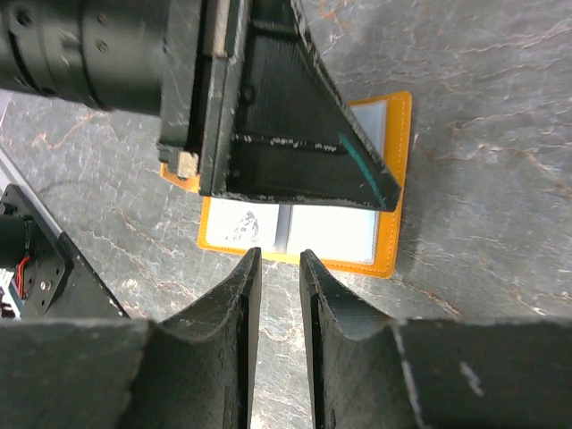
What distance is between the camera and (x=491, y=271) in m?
0.177

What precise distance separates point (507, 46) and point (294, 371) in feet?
0.741

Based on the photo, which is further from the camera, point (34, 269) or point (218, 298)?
point (34, 269)

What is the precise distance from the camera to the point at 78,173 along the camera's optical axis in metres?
0.393

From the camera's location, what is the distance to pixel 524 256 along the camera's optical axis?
0.171 meters

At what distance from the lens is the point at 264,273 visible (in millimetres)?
246

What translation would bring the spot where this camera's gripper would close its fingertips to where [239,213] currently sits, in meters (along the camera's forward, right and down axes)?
(0.111, -0.031, -0.020)

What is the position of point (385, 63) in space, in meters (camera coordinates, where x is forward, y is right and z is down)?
(0.222, 0.065, -0.097)

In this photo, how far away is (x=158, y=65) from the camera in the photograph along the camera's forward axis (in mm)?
129

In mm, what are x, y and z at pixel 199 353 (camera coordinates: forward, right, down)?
(45, -11, 18)

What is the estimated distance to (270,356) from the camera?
0.235 metres

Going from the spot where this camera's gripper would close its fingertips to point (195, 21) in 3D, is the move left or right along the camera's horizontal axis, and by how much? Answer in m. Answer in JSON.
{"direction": "left", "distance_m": 0.027}

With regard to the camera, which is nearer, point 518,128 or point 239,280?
point 239,280

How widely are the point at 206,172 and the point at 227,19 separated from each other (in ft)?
0.169

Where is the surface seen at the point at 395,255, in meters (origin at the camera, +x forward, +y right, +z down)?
(0.197, 0.063, 0.022)

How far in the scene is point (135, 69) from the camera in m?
0.130

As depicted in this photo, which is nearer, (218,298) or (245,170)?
(218,298)

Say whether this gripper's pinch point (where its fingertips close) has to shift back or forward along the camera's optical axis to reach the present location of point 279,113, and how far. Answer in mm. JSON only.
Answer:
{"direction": "back", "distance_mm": 19}

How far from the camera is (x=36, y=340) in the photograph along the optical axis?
33 millimetres

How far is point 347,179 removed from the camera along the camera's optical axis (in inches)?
5.78

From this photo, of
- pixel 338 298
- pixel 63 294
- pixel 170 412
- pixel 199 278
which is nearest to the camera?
pixel 170 412

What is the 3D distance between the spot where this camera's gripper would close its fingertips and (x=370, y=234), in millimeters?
74

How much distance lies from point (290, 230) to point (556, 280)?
0.472 feet

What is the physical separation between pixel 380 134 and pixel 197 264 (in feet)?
0.557

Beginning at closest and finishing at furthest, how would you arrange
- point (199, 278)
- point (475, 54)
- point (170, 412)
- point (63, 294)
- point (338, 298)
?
point (170, 412) → point (338, 298) → point (475, 54) → point (199, 278) → point (63, 294)

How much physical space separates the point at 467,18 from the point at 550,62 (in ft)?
0.172

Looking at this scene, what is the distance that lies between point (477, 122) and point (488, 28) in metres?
0.055
